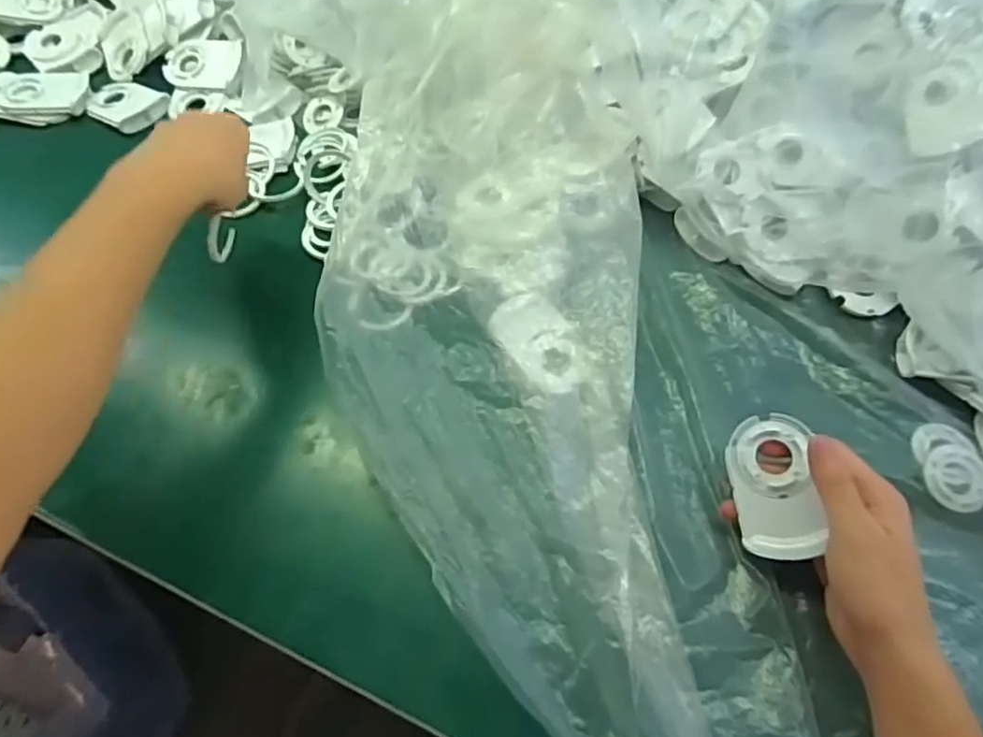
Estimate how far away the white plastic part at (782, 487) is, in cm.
40.1
